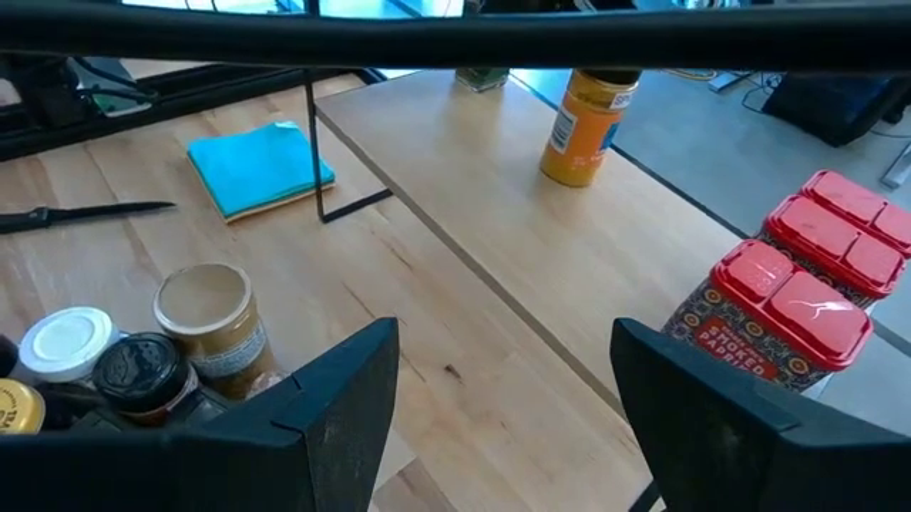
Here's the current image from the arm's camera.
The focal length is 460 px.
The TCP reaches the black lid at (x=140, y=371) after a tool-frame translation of 20.0 cm to the left, 10.1 cm down and 13.1 cm forward.
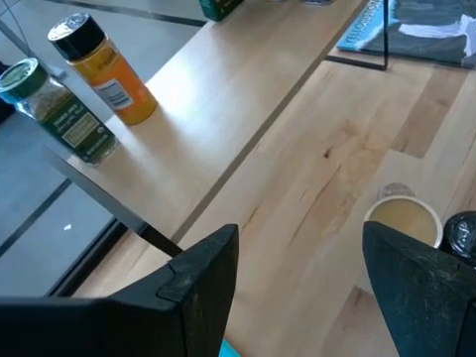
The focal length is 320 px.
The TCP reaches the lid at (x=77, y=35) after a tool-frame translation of 18.5 cm to the left, 8.2 cm up and 22.2 cm forward.
